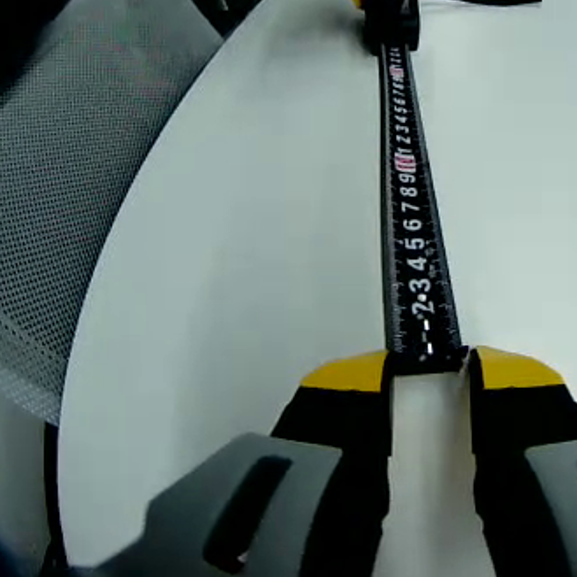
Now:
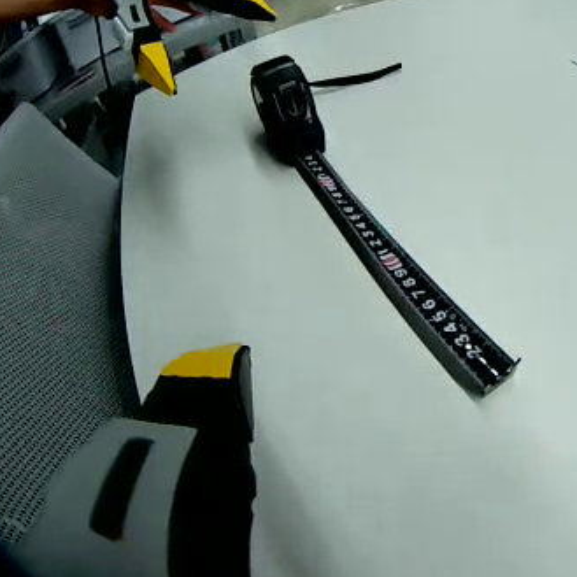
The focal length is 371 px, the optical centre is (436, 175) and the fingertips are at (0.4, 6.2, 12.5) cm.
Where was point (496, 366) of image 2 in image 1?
[437, 342]
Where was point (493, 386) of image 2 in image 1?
[414, 369]
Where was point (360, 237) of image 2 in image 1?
[390, 128]
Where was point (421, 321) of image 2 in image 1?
[388, 239]
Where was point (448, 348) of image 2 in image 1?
[393, 285]
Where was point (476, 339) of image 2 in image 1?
[437, 293]
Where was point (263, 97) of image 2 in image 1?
out of view
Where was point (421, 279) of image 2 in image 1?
[425, 195]
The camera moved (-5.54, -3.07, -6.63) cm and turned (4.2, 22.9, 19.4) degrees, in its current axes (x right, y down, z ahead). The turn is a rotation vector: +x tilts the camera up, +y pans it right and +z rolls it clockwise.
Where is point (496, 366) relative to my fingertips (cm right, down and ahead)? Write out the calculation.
Match in image 1: (437, 342)
Lens distortion: significant, but it mostly cancels in the depth
Without the rotation = (437, 342) rotated by (-4.2, -22.9, -19.4) degrees = (349, 401)
Shift in x = 349 - 496 = -147 px
Pixels from centre = 349 - 436 = -87 px
Depth = (focal length * move right - pixels from centre * move ahead) / shift = (371 * (-5.54) - (-87) * (-6.63)) / (-147) = (-2055.34 - 576.81) / (-147) = -2632.15 / (-147) = 17.9 cm
Right of the camera: about 3.2 cm
Down from the camera: about 10.2 cm
From the fingertips = (right, down, depth) - fingertips = (3.2, 10.2, 17.9) - (0.4, 6.2, 12.5) = (2.8, 4.0, 5.4) cm
Is that point where the fingertips would close? no
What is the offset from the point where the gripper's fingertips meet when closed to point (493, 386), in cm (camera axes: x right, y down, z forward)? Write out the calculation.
Match in image 1: (414, 369)
Lens distortion: significant, but it mostly cancels in the depth
Without the rotation = (414, 369) rotated by (-4.2, -22.9, -19.4) degrees = (335, 443)
Shift in x = 335 - 493 = -158 px
Pixels from centre = 335 - 436 = -101 px
Depth = (focal length * move right - pixels from centre * move ahead) / shift = (371 * (-5.54) - (-101) * (-6.63)) / (-158) = (-2055.34 - 669.63) / (-158) = -2724.97 / (-158) = 17.2 cm
Right of the camera: about 3.0 cm
Down from the camera: about 11.1 cm
From the fingertips = (right, down, depth) - fingertips = (3.0, 11.1, 17.2) - (0.4, 6.2, 12.5) = (2.6, 4.9, 4.7) cm
Is that point where the fingertips would close? no
